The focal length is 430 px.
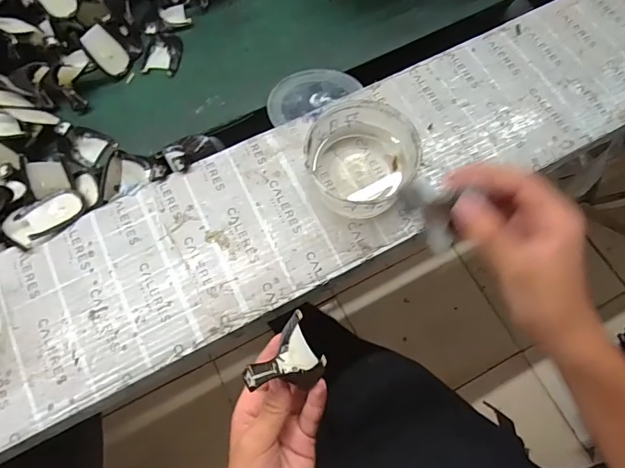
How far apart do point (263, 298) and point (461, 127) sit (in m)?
0.310

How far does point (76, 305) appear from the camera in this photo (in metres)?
0.453

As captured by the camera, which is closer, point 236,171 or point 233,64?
point 236,171

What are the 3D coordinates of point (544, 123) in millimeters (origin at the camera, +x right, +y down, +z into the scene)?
(282, -134, 506)

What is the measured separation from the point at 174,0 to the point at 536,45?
0.501 meters

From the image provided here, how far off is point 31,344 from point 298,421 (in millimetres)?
292

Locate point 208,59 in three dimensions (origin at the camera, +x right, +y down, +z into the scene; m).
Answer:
(-0.140, -0.236, 0.578)

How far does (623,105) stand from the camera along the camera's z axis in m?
0.513

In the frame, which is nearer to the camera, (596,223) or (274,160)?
(274,160)

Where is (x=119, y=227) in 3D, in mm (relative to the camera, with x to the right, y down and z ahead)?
(-213, -7, 480)

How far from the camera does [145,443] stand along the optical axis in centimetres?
115.4

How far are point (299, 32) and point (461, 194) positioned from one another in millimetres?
412

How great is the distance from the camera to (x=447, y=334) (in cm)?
119.2

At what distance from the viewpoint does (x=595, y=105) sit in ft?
1.691

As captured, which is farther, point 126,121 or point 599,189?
point 599,189

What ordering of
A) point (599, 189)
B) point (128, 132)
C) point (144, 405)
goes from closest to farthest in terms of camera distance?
point (128, 132)
point (144, 405)
point (599, 189)

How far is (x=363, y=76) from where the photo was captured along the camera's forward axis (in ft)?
1.783

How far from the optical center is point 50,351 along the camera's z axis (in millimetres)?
438

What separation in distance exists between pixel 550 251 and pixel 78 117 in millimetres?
560

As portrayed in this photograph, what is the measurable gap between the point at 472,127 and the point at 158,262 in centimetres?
39.5

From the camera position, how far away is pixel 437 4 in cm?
60.5

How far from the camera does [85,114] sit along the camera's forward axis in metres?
0.558

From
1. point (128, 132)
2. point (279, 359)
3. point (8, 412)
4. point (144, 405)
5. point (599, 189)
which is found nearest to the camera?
point (279, 359)
